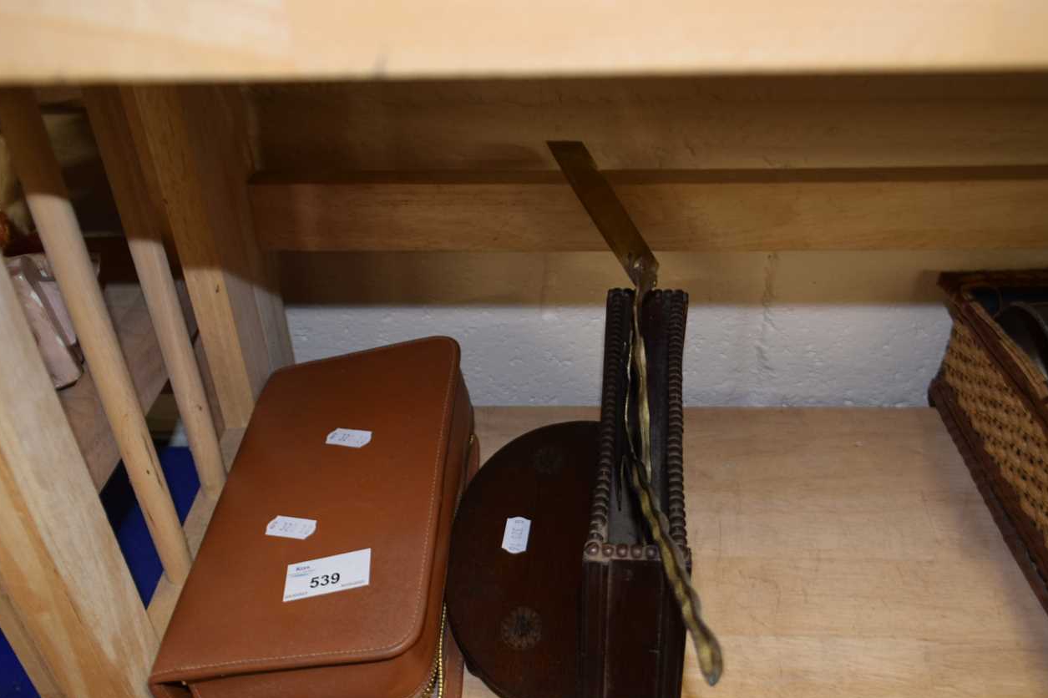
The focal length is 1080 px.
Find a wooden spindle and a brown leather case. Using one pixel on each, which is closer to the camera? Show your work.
Wooden spindle: at (91, 318), depth: about 55.0 cm
Brown leather case: at (353, 506), depth: about 66.7 cm
Depths: 55.0 < 66.7
Closer to the camera: wooden spindle
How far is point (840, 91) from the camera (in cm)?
72.3
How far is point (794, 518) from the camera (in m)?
0.763
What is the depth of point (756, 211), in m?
0.724
